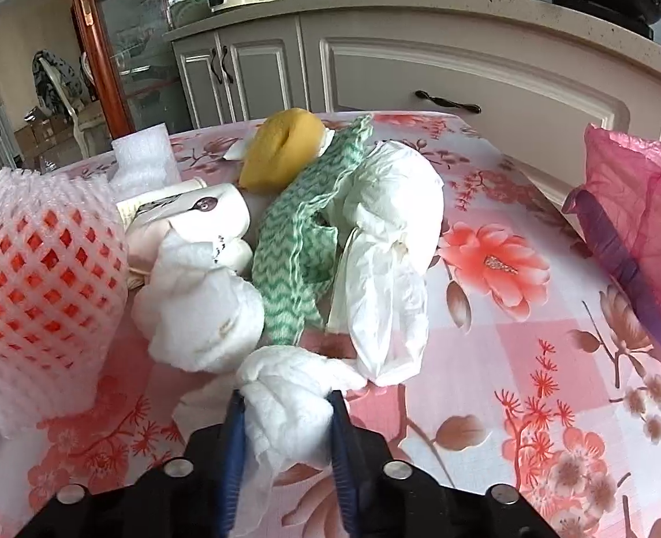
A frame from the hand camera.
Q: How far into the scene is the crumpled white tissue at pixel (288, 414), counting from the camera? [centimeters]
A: Approximately 9.9 centimeters.
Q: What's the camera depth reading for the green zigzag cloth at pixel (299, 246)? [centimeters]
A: Approximately 14.4 centimeters.
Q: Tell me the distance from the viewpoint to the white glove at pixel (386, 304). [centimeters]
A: Approximately 14.2 centimeters.
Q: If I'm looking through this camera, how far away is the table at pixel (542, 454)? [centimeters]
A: Approximately 11.5 centimeters.
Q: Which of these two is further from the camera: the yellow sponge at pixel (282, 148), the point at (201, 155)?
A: The point at (201, 155).
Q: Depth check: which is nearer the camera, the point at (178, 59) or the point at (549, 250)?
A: The point at (549, 250).
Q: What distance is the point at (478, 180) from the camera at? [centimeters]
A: Approximately 29.2 centimeters.
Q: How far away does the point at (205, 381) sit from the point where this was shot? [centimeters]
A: Approximately 14.9 centimeters.
